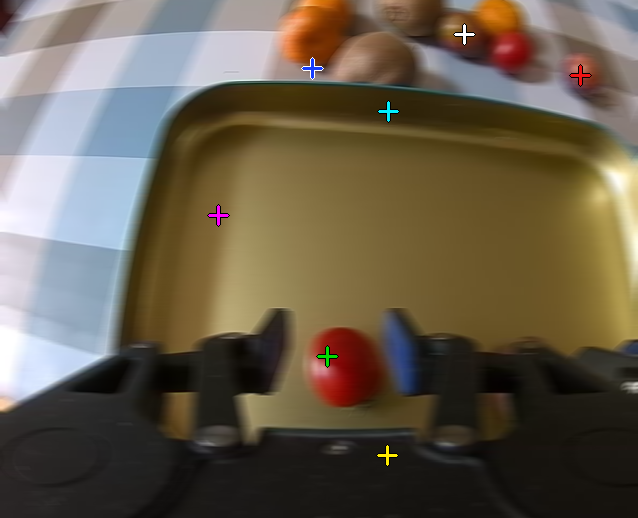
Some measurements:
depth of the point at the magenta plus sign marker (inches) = 8.9
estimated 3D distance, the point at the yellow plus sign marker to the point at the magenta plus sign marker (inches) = 7.5
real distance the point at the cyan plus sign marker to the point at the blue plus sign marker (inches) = 3.0
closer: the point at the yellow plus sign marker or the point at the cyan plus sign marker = point at the yellow plus sign marker
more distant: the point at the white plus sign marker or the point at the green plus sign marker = point at the white plus sign marker
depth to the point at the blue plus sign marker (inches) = 10.6
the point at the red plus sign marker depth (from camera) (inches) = 9.5
